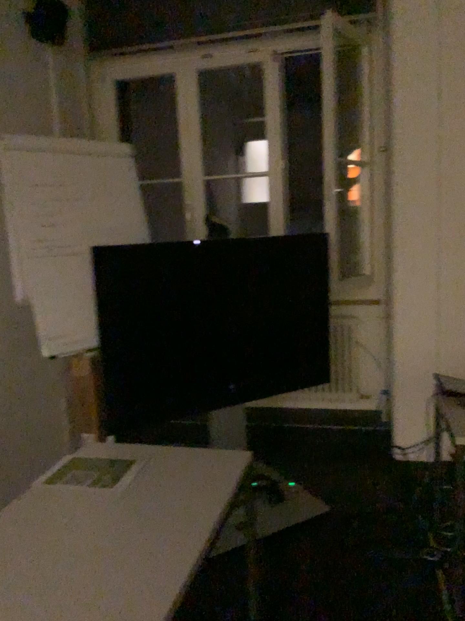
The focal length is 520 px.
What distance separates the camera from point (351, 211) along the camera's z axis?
3.43 m

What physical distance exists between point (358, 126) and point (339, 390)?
1.79 metres

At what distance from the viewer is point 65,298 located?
2547 mm

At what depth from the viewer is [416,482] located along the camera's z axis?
283 centimetres

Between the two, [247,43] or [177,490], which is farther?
[247,43]

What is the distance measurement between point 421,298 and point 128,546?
7.50 feet

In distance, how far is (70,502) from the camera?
1427 millimetres

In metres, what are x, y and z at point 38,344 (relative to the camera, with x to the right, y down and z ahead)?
(-1.04, 0.22, 2.80)

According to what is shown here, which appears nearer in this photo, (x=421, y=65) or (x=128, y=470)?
(x=128, y=470)

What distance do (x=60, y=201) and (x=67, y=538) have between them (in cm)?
177

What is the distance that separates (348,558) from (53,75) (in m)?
3.11

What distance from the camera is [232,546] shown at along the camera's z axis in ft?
7.66

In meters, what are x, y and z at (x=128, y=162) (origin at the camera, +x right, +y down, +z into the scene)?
(-0.58, -0.79, 2.91)

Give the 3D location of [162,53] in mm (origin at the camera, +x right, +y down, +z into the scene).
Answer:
(-480, -1732, 3602)

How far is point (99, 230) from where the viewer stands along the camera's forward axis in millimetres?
2727

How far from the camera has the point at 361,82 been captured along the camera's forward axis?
3.40 m

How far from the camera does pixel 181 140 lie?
3705 millimetres

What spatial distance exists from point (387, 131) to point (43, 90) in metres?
2.11

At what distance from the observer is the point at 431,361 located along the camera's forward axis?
302cm

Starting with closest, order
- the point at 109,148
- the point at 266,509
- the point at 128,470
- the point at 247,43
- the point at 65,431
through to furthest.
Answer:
the point at 128,470 → the point at 266,509 → the point at 109,148 → the point at 65,431 → the point at 247,43

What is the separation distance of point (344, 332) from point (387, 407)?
23.8 inches

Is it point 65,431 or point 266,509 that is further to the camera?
point 65,431

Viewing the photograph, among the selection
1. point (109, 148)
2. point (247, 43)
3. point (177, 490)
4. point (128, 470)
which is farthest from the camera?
point (247, 43)
